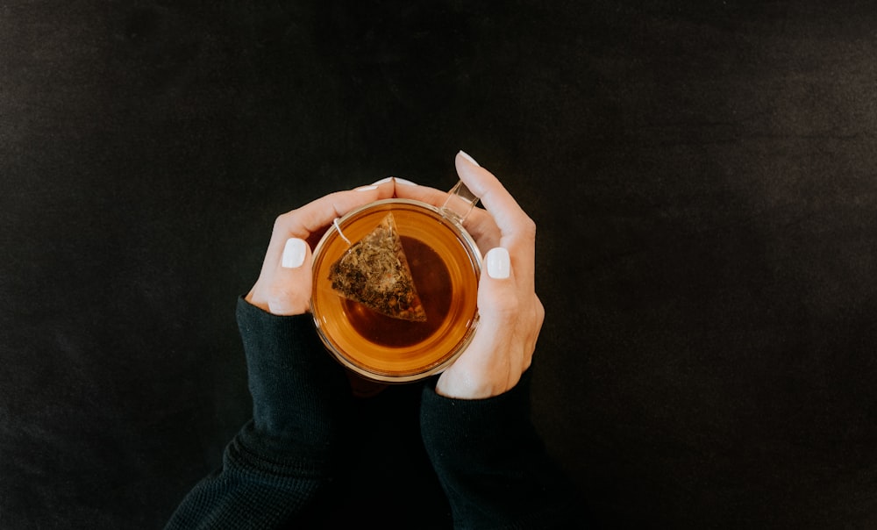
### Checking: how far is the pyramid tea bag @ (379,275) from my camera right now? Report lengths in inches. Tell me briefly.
The estimated depth of the pyramid tea bag @ (379,275) from the camera is 13.6 inches.

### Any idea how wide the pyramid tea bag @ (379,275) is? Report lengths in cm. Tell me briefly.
A grasp on the pyramid tea bag @ (379,275) requires a jaw opening of about 4.9 centimeters.

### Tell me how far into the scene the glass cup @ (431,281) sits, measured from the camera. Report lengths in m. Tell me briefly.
The glass cup @ (431,281) is at a depth of 0.360 meters.

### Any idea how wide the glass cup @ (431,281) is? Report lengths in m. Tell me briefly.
The physical width of the glass cup @ (431,281) comes out to 0.094 meters.

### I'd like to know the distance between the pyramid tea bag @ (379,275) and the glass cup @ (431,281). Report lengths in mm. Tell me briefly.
Straight-line distance, the pyramid tea bag @ (379,275) to the glass cup @ (431,281): 31 millimeters.

